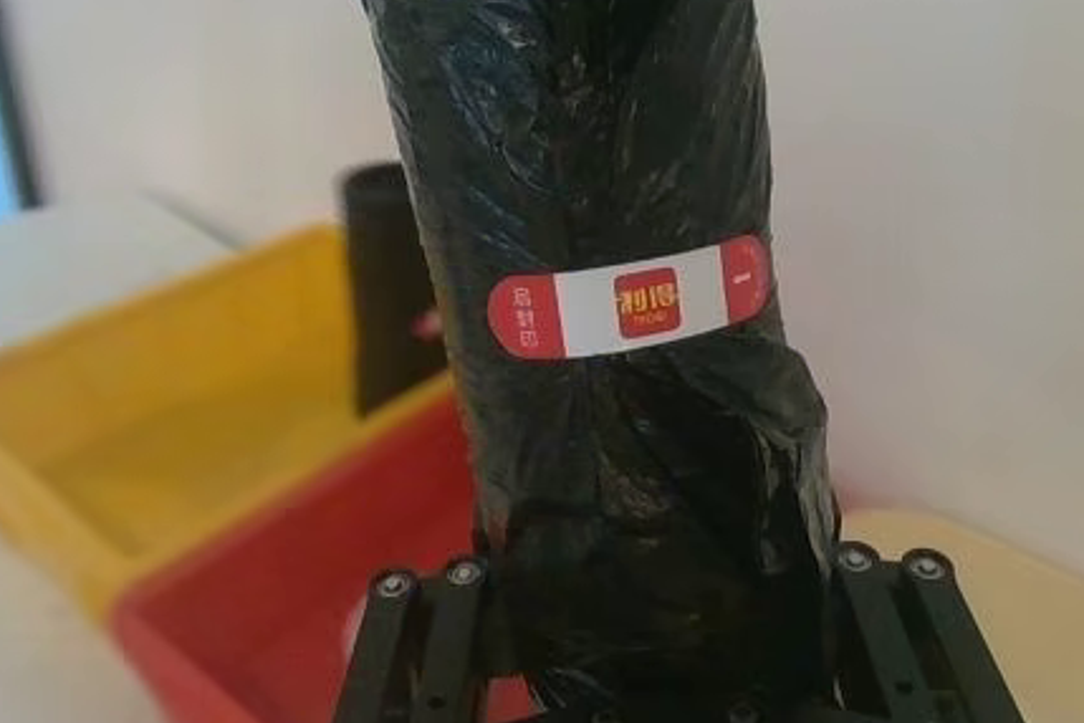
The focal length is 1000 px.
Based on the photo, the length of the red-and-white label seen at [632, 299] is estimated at 3.5 centimetres.
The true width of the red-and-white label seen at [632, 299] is 1.0 centimetres.
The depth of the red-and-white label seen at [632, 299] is 11.5 centimetres.
